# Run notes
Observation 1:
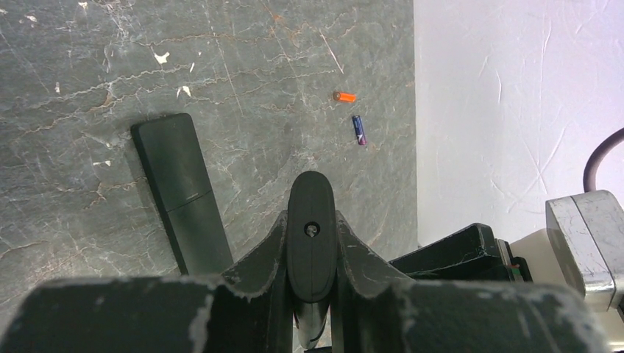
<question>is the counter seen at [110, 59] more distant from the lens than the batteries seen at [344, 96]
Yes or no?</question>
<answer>no</answer>
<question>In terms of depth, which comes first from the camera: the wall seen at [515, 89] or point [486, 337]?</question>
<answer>point [486, 337]</answer>
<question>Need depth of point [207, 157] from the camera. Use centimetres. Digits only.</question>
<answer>23.7</answer>
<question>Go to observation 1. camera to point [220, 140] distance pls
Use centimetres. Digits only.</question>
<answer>24.6</answer>
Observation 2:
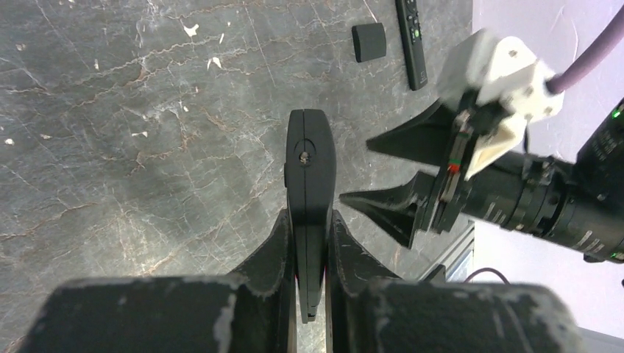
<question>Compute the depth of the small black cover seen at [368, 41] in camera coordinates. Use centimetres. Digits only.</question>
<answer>35.7</answer>
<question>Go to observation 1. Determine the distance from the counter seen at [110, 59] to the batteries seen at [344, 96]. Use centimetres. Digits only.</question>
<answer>26.8</answer>
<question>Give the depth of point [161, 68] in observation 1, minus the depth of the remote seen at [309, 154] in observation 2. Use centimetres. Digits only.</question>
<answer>11.2</answer>
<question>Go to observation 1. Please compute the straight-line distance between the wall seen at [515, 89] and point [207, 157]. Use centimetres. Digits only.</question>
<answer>64.2</answer>
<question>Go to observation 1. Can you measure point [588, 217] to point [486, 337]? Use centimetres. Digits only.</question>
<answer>13.5</answer>
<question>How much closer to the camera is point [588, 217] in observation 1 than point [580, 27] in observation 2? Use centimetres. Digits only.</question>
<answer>42.2</answer>
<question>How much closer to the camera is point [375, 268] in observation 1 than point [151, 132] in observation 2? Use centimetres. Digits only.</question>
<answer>11.5</answer>
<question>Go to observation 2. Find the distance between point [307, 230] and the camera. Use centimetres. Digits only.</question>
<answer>9.7</answer>
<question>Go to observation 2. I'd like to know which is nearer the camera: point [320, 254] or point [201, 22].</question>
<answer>point [320, 254]</answer>
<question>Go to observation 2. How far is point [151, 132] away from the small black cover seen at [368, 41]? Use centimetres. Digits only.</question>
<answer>25.9</answer>
